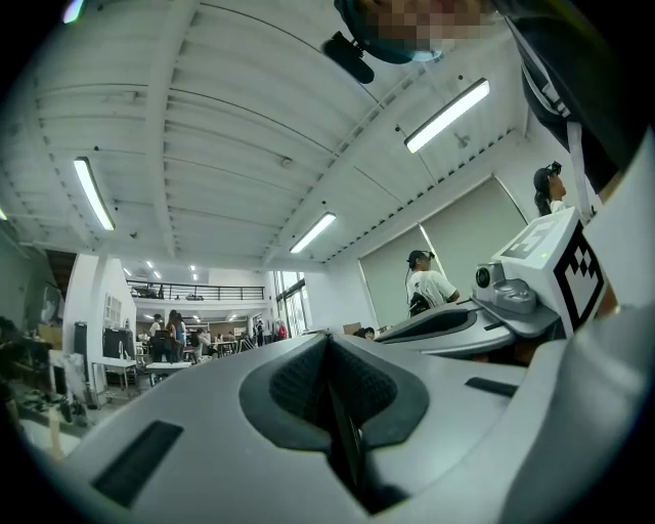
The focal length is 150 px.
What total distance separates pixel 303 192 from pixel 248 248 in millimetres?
1908

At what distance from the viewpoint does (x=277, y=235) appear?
3059 millimetres

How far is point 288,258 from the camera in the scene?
3.893 metres

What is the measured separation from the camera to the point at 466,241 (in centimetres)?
246.0

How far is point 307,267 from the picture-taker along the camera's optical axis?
13.433 feet

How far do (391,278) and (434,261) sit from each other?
3.420 ft

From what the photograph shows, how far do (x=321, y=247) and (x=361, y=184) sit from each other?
1790 millimetres

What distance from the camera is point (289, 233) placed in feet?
9.271

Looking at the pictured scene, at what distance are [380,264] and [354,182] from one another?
217.1 cm

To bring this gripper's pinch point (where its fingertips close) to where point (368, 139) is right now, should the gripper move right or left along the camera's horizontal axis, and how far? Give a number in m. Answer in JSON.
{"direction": "right", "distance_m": 0.464}

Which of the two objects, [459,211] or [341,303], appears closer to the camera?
[459,211]

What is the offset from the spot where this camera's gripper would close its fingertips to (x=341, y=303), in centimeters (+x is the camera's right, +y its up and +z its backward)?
(33.9, -105.8, -394.6)

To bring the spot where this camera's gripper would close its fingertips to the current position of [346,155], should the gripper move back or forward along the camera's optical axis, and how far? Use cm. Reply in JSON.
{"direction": "forward", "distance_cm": 160.5}

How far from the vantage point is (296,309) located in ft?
14.611

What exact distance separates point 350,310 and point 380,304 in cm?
78.1

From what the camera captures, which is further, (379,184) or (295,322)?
(295,322)

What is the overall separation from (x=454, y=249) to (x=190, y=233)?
5344mm

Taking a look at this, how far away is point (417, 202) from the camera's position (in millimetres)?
2810

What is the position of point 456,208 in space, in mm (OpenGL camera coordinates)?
(2639, 1110, -2540)

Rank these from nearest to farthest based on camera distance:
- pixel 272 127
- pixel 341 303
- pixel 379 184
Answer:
1. pixel 272 127
2. pixel 379 184
3. pixel 341 303

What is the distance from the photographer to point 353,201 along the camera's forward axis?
8.316 ft

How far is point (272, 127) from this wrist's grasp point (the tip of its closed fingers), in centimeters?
208.9

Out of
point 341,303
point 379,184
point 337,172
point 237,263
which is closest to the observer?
point 337,172

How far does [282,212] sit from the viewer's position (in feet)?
8.351

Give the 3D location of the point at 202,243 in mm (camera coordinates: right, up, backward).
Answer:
(-2744, 417, -2803)

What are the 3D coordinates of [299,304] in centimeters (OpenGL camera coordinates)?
(-87.2, -127.6, -450.8)

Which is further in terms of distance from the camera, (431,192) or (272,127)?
(431,192)
